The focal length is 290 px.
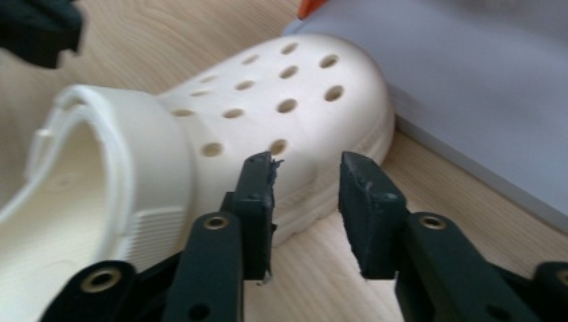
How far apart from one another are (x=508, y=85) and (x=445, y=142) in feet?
0.193

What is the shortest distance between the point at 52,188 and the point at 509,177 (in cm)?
23.5

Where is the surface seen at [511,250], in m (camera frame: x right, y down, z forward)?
(0.114, 0.045, 0.145)

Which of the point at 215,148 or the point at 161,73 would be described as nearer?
the point at 215,148

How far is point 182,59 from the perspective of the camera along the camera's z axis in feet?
0.856

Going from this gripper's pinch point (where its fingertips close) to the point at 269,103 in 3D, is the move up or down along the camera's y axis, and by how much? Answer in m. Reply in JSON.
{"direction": "up", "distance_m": 0.032}

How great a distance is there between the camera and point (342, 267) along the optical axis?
155 mm

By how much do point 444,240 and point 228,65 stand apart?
0.435 feet

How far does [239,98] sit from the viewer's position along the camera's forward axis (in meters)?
0.135

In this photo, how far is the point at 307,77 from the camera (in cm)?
13.9

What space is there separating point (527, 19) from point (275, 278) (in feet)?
0.798

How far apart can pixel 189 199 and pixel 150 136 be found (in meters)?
0.025

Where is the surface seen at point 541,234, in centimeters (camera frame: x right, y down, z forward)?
(13.1, 3.7, 14.6)

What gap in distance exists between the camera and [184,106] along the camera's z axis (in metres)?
0.128

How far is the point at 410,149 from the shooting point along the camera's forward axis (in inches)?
7.12

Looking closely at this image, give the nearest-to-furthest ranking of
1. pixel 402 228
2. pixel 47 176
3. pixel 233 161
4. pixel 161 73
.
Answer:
1. pixel 402 228
2. pixel 233 161
3. pixel 47 176
4. pixel 161 73

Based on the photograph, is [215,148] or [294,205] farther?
[294,205]

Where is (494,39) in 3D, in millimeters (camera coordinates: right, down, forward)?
(146, -83, 199)

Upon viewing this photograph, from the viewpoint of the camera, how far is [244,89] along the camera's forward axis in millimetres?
142

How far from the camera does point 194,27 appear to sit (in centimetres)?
28.1

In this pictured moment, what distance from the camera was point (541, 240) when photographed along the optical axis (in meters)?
0.145

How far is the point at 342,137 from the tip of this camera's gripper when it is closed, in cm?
3.1

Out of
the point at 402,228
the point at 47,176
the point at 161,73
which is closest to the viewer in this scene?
the point at 402,228

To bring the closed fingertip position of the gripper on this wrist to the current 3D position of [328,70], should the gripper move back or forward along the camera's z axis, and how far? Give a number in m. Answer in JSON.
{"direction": "forward", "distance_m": 0.026}

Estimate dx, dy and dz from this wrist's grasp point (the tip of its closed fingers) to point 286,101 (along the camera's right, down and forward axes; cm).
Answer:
(-0.8, -3.4, 2.1)

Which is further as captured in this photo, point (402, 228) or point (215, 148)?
point (215, 148)

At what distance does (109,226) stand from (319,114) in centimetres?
9.1
